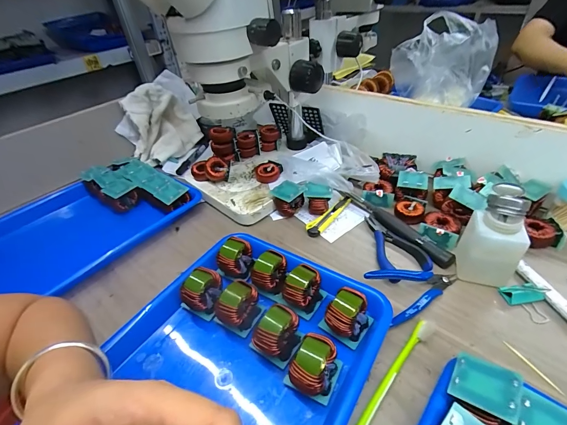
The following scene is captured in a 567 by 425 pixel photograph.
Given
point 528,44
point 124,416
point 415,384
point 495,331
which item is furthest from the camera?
point 528,44

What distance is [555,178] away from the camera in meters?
0.446

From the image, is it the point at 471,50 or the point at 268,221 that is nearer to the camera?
the point at 268,221

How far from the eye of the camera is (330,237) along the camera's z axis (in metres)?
0.478

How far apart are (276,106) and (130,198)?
1.126 ft

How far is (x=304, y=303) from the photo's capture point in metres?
0.348

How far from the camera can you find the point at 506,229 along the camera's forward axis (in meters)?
0.341

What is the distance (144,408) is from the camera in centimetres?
13.2

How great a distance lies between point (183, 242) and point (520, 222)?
0.455 metres

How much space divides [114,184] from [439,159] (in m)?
0.590

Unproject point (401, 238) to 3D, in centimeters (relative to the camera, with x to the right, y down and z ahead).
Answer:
(17.3, 3.8, 44.3)

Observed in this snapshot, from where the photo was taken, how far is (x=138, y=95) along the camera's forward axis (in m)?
0.645

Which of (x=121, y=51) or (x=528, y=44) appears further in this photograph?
(x=121, y=51)

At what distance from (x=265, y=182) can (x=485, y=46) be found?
0.585 m

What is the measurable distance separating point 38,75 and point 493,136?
1299 mm

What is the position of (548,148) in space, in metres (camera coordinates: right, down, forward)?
(0.382, -0.092, 0.436)

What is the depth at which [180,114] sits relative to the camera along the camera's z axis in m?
0.715

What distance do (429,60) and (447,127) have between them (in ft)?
0.768

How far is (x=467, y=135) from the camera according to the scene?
1.628 feet

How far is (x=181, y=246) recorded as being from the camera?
1.594ft

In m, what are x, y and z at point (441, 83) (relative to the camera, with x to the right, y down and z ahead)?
(0.356, -0.291, 0.683)

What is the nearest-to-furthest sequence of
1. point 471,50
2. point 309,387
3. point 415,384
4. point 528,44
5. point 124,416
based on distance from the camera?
point 124,416 < point 309,387 < point 415,384 < point 471,50 < point 528,44

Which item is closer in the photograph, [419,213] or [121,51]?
[419,213]
